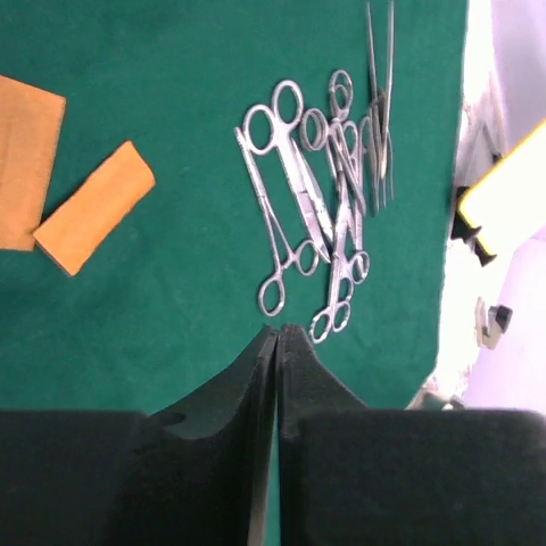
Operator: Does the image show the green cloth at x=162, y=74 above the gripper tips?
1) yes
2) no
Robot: 1
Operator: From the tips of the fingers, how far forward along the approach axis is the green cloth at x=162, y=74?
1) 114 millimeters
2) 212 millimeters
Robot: 1
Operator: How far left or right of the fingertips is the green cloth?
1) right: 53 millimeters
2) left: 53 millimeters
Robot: 2
